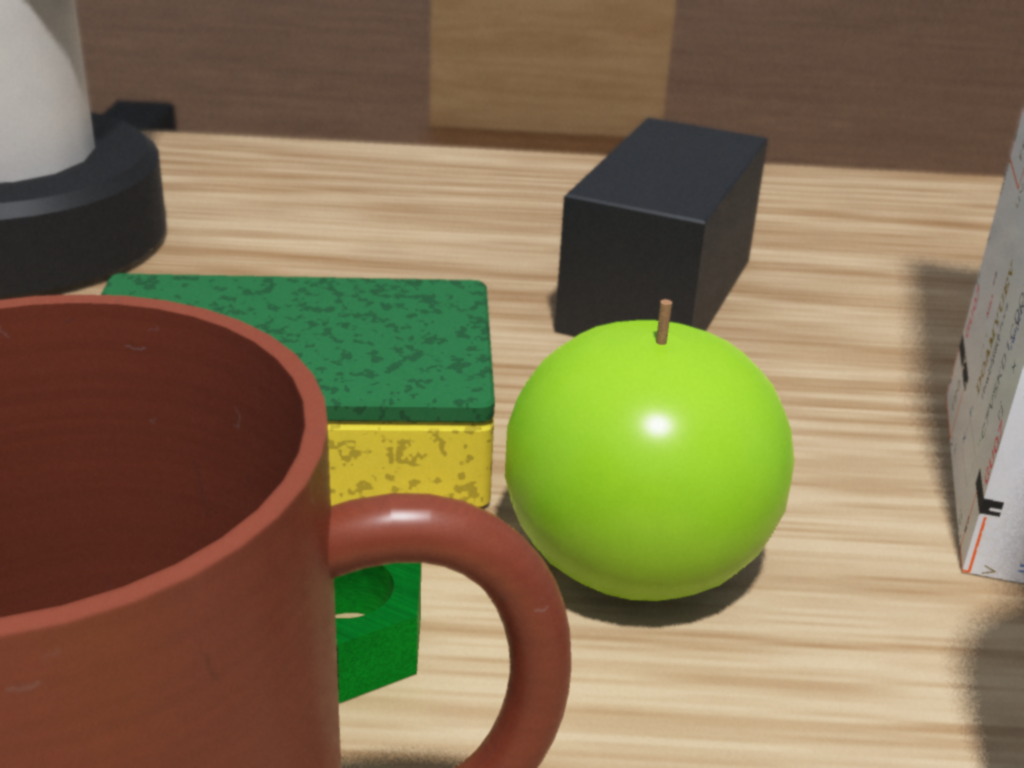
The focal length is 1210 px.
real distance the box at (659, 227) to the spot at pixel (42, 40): 21.1 cm
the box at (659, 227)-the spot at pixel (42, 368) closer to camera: the spot at pixel (42, 368)
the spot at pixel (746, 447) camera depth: 26.1 cm
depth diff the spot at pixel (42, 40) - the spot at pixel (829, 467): 5.2 cm
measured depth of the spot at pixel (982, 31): 355.5 cm
